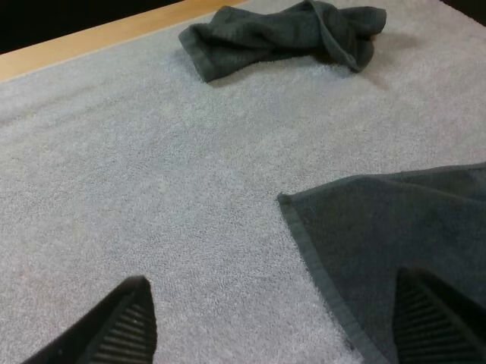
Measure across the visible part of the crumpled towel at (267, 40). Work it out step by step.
True span ≈ 26.5 cm
Edges: (182, 46), (380, 33)
Span in the image = √((380 - 182)² + (46 - 33)²) = 198 px
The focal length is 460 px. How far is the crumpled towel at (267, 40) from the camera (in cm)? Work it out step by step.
Distance = focal length × true span / span in the image = 460 × 26.5 / 198 = 61.6 cm
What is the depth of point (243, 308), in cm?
38.2
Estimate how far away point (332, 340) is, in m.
0.368
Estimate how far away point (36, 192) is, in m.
0.450
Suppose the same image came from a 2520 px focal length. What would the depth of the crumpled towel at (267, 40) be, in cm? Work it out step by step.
Distance = focal length × true span / span in the image = 2520 × 26.5 / 198 = 337.3 cm
